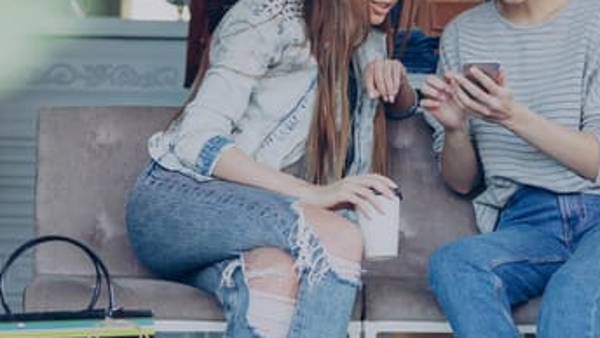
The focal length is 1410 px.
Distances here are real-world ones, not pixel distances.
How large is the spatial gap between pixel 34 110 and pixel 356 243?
2850mm

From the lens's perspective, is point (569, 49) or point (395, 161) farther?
point (395, 161)

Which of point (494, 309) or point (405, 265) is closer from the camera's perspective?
point (494, 309)

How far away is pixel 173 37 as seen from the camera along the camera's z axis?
4.96 meters

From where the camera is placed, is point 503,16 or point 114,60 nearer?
point 503,16

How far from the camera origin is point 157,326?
236 cm

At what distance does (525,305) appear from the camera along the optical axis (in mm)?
2323

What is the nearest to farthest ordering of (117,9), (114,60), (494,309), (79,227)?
1. (494,309)
2. (79,227)
3. (114,60)
4. (117,9)

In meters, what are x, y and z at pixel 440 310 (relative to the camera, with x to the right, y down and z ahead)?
(0.24, 0.24, 2.39)

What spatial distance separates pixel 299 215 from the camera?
86.6 inches

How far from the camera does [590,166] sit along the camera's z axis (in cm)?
229

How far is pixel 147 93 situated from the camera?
484 centimetres

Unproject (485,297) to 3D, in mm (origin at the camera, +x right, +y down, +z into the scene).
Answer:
(282, 195, 2167)

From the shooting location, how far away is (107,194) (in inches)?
111

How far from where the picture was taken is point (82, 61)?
487 centimetres

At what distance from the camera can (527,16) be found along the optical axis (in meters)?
2.48

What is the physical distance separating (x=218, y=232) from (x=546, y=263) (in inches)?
21.1

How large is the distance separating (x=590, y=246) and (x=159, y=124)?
102 centimetres

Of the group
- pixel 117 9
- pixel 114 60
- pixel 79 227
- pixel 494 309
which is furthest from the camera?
pixel 117 9

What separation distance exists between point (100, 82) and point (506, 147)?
2.62m

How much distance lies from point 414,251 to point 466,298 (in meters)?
0.68

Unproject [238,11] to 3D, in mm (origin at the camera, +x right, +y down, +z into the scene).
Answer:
(-108, -275, 2455)

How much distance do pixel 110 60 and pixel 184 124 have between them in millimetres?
2543
